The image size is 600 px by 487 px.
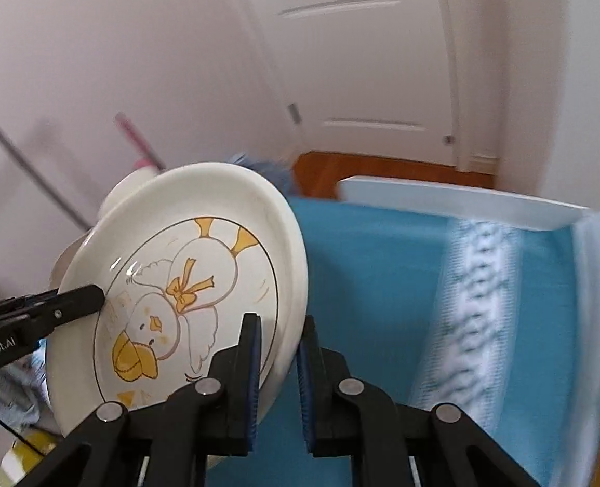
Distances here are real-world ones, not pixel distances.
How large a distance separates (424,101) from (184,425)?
143.3 centimetres

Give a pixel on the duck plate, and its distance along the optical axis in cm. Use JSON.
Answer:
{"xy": [180, 284], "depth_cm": 16.5}

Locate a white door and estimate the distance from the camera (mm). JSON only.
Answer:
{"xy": [369, 45], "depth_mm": 1096}

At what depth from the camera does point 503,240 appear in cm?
24.5

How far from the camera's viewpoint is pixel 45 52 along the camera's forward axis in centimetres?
54.2

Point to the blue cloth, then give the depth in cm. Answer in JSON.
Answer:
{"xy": [378, 306], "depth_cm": 25.8}

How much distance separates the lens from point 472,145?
125.8 cm

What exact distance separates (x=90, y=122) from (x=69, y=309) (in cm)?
83.7

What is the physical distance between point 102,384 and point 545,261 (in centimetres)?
34.0

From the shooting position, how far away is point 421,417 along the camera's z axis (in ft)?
0.23

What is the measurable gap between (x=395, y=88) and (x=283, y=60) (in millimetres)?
519

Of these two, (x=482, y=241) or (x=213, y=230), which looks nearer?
(x=213, y=230)

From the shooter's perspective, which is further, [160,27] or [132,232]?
[160,27]

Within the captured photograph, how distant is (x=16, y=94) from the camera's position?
50.6cm

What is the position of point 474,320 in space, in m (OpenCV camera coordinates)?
(0.137, 0.059, 0.217)

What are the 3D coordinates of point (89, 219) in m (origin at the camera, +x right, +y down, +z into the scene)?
(-0.605, -0.072, 0.777)

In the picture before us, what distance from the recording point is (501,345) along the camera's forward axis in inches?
7.74

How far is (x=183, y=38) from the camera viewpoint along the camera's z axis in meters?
0.94

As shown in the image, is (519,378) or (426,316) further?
(426,316)

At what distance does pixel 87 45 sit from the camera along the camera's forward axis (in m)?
0.64
